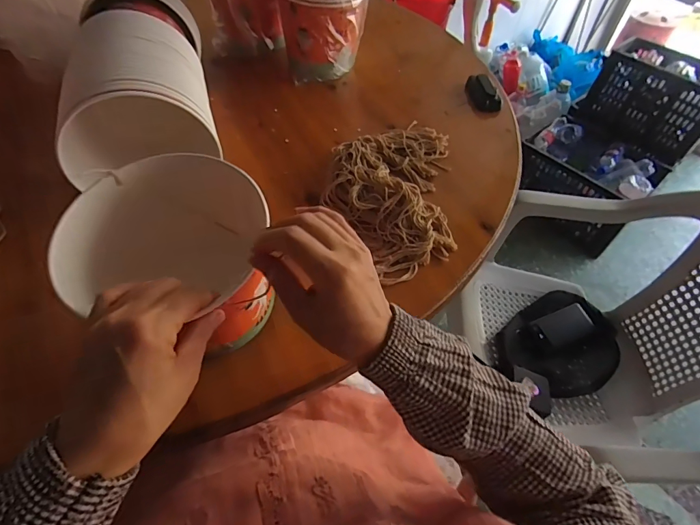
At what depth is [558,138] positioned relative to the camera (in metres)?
1.518

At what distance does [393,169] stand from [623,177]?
1.231 m

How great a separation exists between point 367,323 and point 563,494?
198 millimetres

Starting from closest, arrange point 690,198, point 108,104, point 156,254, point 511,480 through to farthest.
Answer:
point 511,480 < point 156,254 < point 108,104 < point 690,198

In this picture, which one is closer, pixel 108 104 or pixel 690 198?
pixel 108 104

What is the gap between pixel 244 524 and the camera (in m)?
0.299

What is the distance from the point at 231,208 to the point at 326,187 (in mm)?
197

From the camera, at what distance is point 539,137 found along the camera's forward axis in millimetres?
1554

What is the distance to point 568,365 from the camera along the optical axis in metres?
0.822

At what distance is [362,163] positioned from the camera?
564 millimetres

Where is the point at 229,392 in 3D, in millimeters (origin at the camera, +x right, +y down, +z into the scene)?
(-114, 123, 378)

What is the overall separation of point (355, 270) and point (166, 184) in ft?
0.709

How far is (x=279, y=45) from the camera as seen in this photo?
31.13 inches

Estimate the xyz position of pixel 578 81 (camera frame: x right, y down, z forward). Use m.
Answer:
(1.127, -0.893, 1.862)

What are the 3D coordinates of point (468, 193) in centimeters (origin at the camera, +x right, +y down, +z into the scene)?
(18.0, -10.7, 58.6)

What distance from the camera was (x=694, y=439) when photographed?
1.134 metres

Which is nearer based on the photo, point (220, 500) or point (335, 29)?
point (220, 500)

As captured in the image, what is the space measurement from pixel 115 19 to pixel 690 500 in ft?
5.167

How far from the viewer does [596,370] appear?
797mm

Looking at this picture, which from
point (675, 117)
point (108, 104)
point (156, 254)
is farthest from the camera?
point (675, 117)

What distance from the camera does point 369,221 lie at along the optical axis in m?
0.526

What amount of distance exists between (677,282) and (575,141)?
918 mm

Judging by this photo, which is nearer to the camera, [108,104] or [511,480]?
[511,480]
